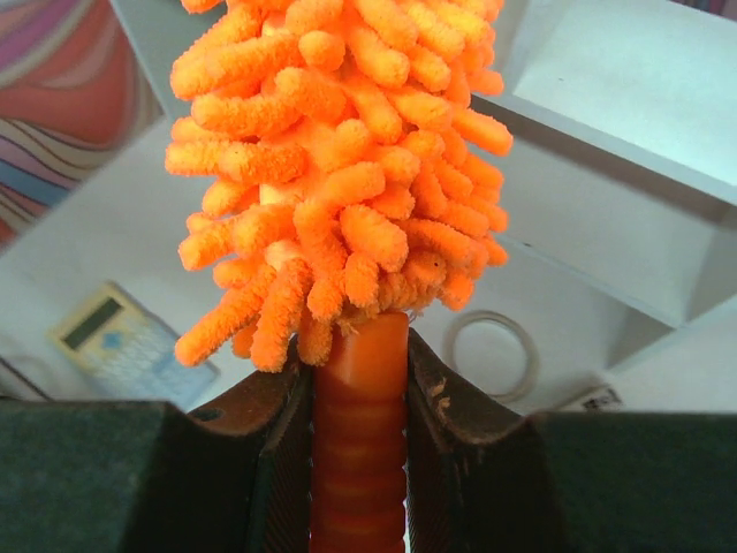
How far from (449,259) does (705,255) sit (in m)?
0.363

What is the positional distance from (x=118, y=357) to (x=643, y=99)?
470mm

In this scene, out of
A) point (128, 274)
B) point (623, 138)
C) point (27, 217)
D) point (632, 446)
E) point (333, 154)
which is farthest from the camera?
point (27, 217)

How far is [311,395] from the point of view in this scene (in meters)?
0.100

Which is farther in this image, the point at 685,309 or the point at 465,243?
the point at 685,309

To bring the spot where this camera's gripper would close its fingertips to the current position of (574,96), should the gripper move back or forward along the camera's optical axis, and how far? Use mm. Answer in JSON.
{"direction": "forward", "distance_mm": 120}

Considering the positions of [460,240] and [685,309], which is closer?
[460,240]

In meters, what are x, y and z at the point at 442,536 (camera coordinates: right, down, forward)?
(0.011, 0.037, 0.066)

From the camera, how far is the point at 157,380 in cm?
42.1

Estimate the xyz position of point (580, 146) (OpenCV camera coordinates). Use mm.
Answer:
(195, -123, 413)

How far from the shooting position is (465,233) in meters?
0.113

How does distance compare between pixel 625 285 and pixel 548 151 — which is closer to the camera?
pixel 625 285

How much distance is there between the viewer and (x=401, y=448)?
105 mm

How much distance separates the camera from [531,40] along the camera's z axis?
9.62 inches

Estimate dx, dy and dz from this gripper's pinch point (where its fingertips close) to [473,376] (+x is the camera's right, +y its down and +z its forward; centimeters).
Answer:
(10.5, 7.5, 29.4)

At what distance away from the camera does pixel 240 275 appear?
0.109 meters

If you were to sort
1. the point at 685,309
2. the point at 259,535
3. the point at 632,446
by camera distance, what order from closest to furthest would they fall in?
the point at 632,446 < the point at 259,535 < the point at 685,309

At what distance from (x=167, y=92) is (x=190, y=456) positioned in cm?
57.0

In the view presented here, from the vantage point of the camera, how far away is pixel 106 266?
0.497 meters

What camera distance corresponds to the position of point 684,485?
0.031m

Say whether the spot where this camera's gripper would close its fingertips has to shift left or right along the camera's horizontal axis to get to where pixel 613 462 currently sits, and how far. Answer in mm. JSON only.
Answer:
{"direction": "right", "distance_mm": 19}

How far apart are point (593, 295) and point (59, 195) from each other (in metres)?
0.670

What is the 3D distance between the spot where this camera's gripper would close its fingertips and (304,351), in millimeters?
49

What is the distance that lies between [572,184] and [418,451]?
0.374m

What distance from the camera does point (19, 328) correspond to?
0.462 metres

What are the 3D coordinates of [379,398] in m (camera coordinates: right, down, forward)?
(0.003, 0.027, 0.104)

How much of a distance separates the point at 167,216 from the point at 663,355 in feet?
1.827
